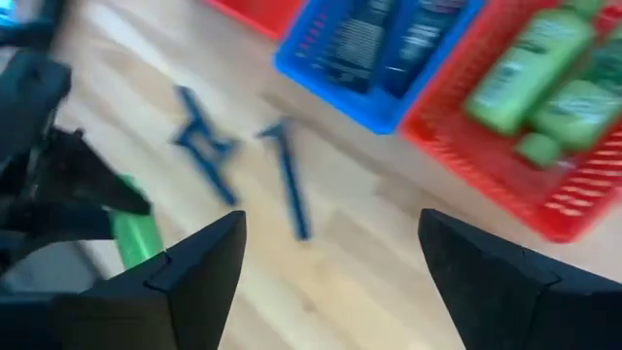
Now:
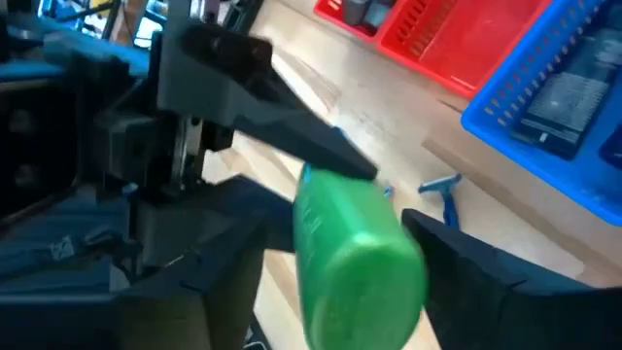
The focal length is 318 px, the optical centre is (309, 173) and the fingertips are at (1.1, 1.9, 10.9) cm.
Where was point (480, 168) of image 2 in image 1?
[304, 110]
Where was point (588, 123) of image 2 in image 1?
[375, 63]
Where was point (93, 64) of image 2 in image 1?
out of view
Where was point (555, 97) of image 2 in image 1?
[351, 42]
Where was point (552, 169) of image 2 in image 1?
[352, 102]
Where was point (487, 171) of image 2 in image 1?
[309, 112]
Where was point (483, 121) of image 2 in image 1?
[295, 63]
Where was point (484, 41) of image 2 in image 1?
out of view
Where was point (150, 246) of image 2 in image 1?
out of view
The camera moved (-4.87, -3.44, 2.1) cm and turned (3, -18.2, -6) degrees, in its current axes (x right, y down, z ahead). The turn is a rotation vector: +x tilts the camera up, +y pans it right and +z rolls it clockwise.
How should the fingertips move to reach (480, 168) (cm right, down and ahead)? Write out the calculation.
Same point in image 1: (304, 110)
Lens distortion: small
Corrected for the turn = (304, 110) rotated by (-3, 18.2, 6) degrees = (414, 130)
Shift in x = 414 - 480 = -66 px
Pixels from centre = 414 - 309 = 105 px
Depth = (focal length × move right - pixels from centre × move ahead) / shift = (318 × (-4.87) - 105 × 2.1) / (-66) = (-1548.66 - 220.5) / (-66) = -1769.16 / (-66) = 26.8 cm
Right of the camera ≈ 14.6 cm
Down from the camera ≈ -0.4 cm
From the fingertips = (right, down, depth) - fingertips = (14.6, -0.4, 26.8) - (1.1, 1.9, 10.9) = (13.5, -2.3, 15.9) cm
Between the fingers? no
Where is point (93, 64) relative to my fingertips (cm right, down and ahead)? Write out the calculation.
Same point in image 1: out of view, so can't triangulate
Estimated depth ≈ 11.9 cm
Right of the camera = (x - centre x) × depth / focal length = (93 - 309) × 11.9 / 318 = -8.1 cm
Down from the camera = (y - centre y) × depth / focal length = (64 - 173) × 11.9 / 318 = -4.1 cm
From the fingertips = (right, down, depth) - fingertips = (-8.1, -4.1, 11.9) - (1.1, 1.9, 10.9) = (-9.2, -6.0, 1.0) cm
Between the fingers? no
